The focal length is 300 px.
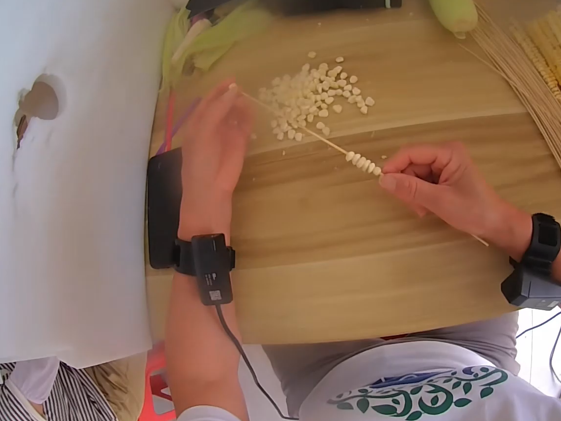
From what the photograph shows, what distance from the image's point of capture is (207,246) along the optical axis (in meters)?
0.269

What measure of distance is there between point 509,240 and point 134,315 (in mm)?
444

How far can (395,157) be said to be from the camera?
0.833ft

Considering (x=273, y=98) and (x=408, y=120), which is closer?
(x=408, y=120)

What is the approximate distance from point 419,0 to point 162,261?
1.748 ft

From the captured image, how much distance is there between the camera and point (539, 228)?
0.197 metres

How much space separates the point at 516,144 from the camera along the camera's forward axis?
267 millimetres

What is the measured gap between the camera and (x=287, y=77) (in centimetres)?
37.5

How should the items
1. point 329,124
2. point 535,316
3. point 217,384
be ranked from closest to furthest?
point 217,384 < point 329,124 < point 535,316

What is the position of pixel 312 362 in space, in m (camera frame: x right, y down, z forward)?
(0.046, 0.268, 0.480)

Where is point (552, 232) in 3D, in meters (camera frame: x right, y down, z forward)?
(0.247, 0.022, 0.191)

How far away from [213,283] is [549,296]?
316mm

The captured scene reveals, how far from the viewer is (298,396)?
444 mm

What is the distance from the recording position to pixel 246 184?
0.373 meters

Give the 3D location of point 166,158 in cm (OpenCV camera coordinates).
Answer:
(-17.1, -7.5, 41.8)

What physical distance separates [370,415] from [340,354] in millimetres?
252

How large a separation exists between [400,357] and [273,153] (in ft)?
1.073

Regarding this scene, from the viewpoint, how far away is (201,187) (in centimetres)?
31.2

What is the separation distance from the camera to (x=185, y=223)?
1.049 ft

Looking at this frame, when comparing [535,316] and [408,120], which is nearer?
[408,120]

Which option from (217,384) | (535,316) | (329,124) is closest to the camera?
(217,384)

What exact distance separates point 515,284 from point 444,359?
19.0 cm
